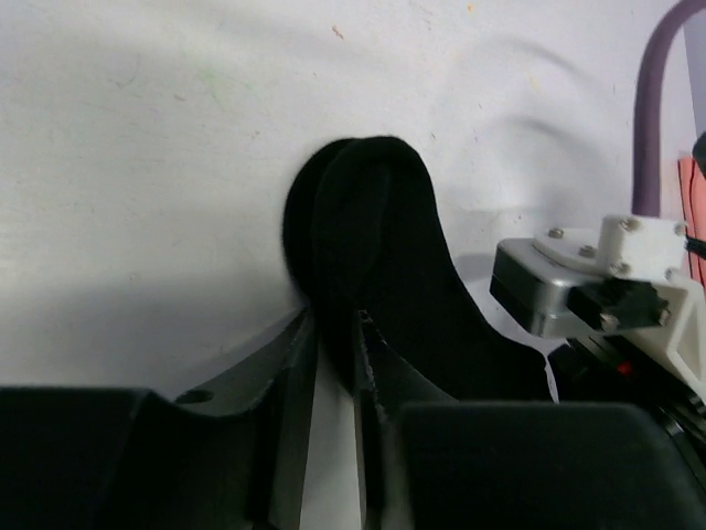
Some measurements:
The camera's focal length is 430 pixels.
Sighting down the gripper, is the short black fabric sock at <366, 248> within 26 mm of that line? yes
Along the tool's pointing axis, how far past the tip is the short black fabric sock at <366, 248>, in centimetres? 3.0
